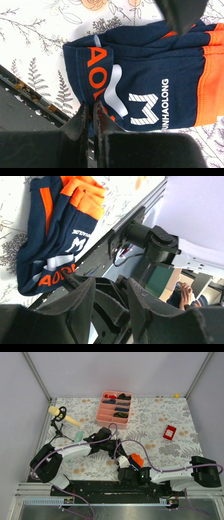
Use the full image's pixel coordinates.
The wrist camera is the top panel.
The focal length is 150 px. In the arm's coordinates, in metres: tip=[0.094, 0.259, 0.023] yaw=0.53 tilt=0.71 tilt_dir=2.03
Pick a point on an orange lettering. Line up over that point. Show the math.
Orange lettering: at (104, 78)
Going straight down, the gripper lands at: (90, 99)
Gap right in the picture ≈ 0.010 m
Gap up in the picture ≈ 0.028 m
Picture right, in the arm's axes = (cos(yaw), sin(yaw)) = (cos(0.53), sin(0.53)) = (0.863, 0.506)
Picture up, in the arm's axes = (-sin(yaw), cos(yaw)) = (-0.506, 0.863)
Move = gap right × picture right + gap up × picture up = 0.010 × (0.863, 0.506) + 0.028 × (-0.506, 0.863) = (-0.006, 0.029) m
New position = tip + move = (0.094, 0.259) + (-0.006, 0.029) = (0.088, 0.288) m
Distance to move = √((-0.006)² + 0.029²) = 0.030 m
Lined up to begin with (within 0.02 m)? 0.030 ≥ 0.02, so no
